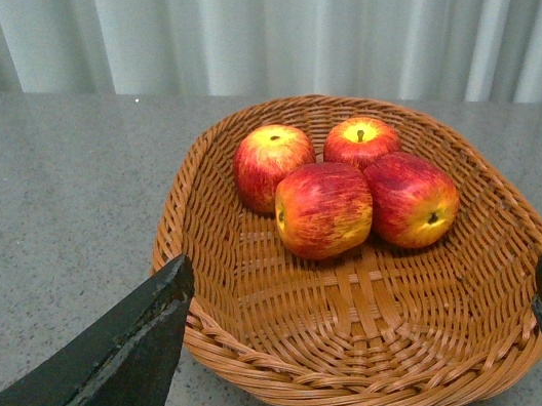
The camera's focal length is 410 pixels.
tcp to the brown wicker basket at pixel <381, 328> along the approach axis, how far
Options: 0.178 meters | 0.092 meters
0.092 meters
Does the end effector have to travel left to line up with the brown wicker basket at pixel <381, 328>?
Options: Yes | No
No
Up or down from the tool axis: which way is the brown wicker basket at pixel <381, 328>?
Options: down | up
down
